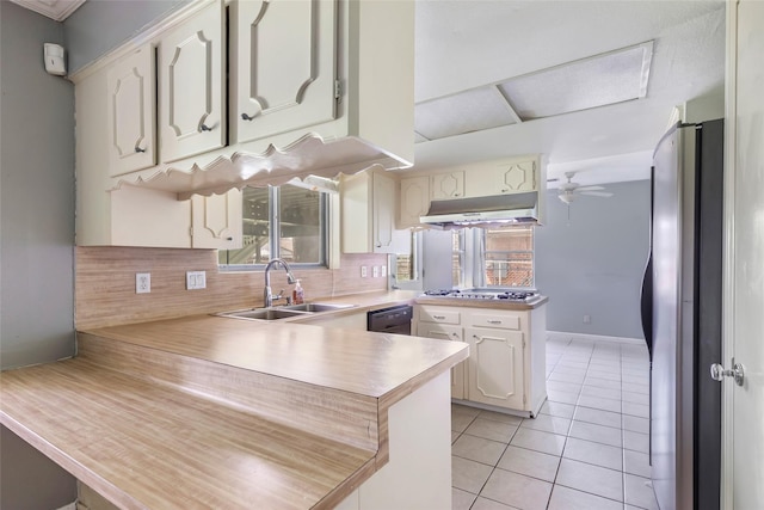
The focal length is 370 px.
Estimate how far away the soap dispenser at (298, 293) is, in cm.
277.3
